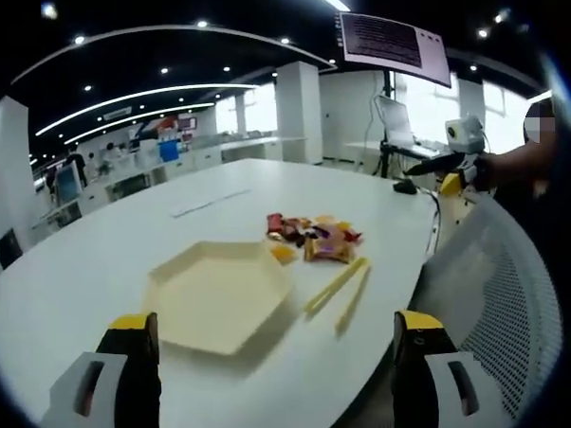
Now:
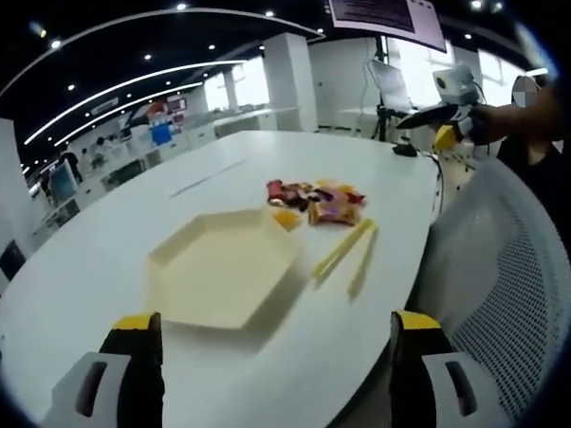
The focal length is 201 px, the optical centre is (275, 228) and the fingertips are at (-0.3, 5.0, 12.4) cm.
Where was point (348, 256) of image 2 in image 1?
[340, 293]
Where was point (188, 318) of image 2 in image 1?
[183, 340]
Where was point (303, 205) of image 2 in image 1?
[301, 240]
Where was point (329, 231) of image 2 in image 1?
[323, 268]
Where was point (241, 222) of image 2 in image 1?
[239, 253]
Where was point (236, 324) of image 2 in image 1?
[229, 350]
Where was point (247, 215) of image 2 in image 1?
[245, 247]
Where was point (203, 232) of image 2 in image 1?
[202, 258]
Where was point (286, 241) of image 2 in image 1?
[281, 276]
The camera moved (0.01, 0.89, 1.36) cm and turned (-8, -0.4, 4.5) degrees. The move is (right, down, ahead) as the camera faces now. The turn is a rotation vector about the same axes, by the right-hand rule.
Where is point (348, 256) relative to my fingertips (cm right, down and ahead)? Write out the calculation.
Match in image 1: (340, 293)
Lens distortion: small
Corrected for the turn = (340, 293) rotated by (8, 0.4, -4.5) degrees = (343, 258)
Shift in x = 343 - 348 = -5 px, too small to triangulate
Estimated depth ≈ 25.3 cm
Right of the camera ≈ 9.8 cm
Down from the camera ≈ 3.7 cm
Offset = (right, down, depth) - fingertips = (9.8, 3.7, 25.3) - (-0.3, 5.0, 12.4) = (10.1, -1.3, 12.9) cm
Would the fingertips close on that exact spot? no
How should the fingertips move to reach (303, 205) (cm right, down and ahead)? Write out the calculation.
Match in image 1: (301, 240)
Lens distortion: small
Corrected for the turn = (301, 240) rotated by (8, 0.4, -4.5) degrees = (302, 210)
Shift in y = 210 - 205 = 5 px, too small to triangulate
Estimated depth ≈ 35.6 cm
Right of the camera ≈ 5.1 cm
Down from the camera ≈ -4.2 cm
Offset = (right, down, depth) - fingertips = (5.1, -4.2, 35.6) - (-0.3, 5.0, 12.4) = (5.4, -9.2, 23.2) cm
Would the fingertips close on that exact spot? no
